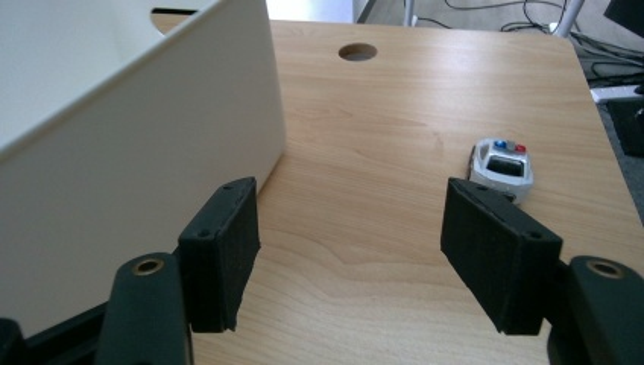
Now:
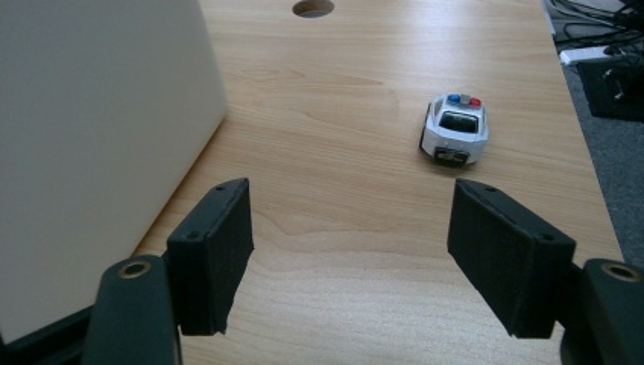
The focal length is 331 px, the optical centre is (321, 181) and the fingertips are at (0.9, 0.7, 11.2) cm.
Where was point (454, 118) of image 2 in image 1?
[500, 162]
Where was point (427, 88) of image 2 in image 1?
[469, 131]
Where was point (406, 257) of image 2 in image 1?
[456, 290]
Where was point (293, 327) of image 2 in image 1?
[355, 351]
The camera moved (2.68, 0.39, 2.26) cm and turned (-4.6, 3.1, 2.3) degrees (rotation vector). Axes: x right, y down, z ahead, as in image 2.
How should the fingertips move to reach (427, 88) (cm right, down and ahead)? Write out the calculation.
Match in image 1: (469, 131)
Lens distortion: small
Without the rotation = (469, 131) rotated by (4.6, -3.1, -2.3) degrees = (448, 99)
Disparity in x = 448 − 427 = 21 px
Pixels from centre = 448 − 321 = 127 px
Depth = (focal length × move right − pixels from centre × move ahead) / disparity = (331 × 2.68 − 127 × 2.26) / 21 = (887.08 − 287.02) / 21 = 600.06 / 21 = 28.6 cm
Right of the camera = (x − centre x) × depth / focal length = (427 − 321) × 28.6 / 331 = 9.2 cm
Down from the camera = (y − centre y) × depth / focal length = (88 − 181) × 28.6 / 331 = -8.0 cm
From the fingertips = (right, down, depth) − fingertips = (9.2, -8.0, 28.6) − (0.9, 0.7, 11.2) = (8.3, -8.7, 17.4) cm
Between the fingers? no
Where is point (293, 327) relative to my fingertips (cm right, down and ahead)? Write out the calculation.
Match in image 1: (355, 351)
Lens distortion: small
Without the rotation = (355, 351) rotated by (4.6, -3.1, -2.3) degrees = (342, 317)
Disparity in x = 342 − 293 = 49 px
Pixels from centre = 342 − 321 = 21 px
Depth = (focal length × move right − pixels from centre × move ahead) / disparity = (331 × 2.68 − 21 × 2.26) / 49 = (887.08 − 47.46) / 49 = 839.62 / 49 = 17.1 cm
Right of the camera = (x − centre x) × depth / focal length = (293 − 321) × 17.1 / 331 = -1.4 cm
Down from the camera = (y − centre y) × depth / focal length = (327 − 181) × 17.1 / 331 = 7.5 cm
From the fingertips = (right, down, depth) − fingertips = (-1.4, 7.5, 17.1) − (0.9, 0.7, 11.2) = (-2.3, 6.8, 5.9) cm
Between the fingers? no
